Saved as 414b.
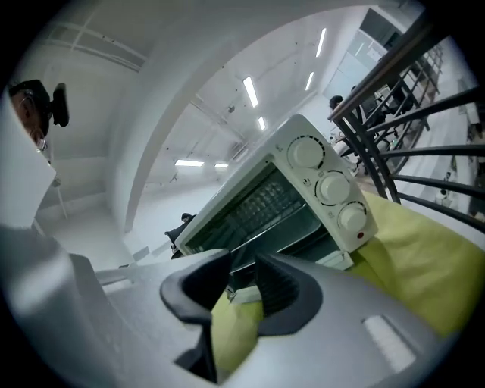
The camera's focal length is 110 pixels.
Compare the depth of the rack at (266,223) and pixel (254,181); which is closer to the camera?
Pixel (254,181).
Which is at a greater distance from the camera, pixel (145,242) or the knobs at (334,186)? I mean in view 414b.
Pixel (145,242).
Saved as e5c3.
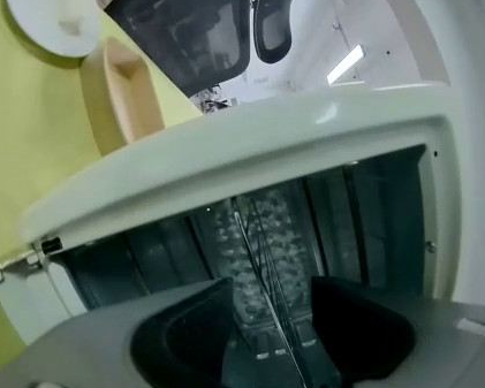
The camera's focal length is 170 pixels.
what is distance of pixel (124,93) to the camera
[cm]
23.3cm.
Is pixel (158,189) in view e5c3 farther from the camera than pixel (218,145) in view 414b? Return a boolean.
False
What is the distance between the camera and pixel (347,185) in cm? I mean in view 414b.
12.2cm.
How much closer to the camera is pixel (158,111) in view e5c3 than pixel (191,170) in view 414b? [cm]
404.1cm.
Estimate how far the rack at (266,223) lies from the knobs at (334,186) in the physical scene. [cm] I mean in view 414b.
36.4cm.
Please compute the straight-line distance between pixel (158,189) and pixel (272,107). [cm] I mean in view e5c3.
4.5cm.
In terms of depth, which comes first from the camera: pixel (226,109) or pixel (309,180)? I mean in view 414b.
Pixel (309,180).
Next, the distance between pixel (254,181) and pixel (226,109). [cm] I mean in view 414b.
388.0cm.
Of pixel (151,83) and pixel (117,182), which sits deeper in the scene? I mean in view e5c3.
Pixel (151,83).
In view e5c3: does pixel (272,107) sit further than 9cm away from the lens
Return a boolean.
False
